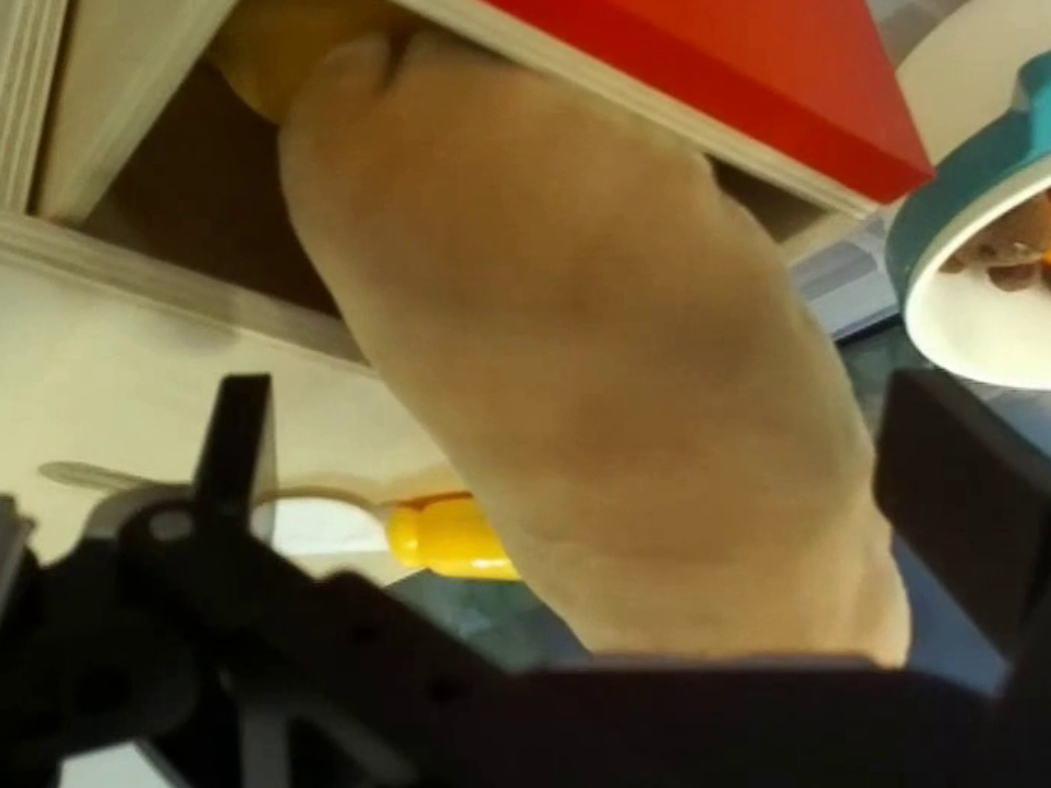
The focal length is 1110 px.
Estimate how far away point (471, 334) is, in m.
0.15
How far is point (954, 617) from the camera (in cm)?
44.5
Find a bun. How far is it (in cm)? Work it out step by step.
Position in the image: (599, 359)
Edges: (455, 471), (775, 245)
Size in pixels = sqrt((775 - 455)**2 + (471 - 245)**2) = 392 px
Actual size ~ 5.6 cm
Depth = focal length * actual size / size in pixels = 1110 * 5.6 / 392 = 15.9 cm
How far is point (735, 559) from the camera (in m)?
0.15
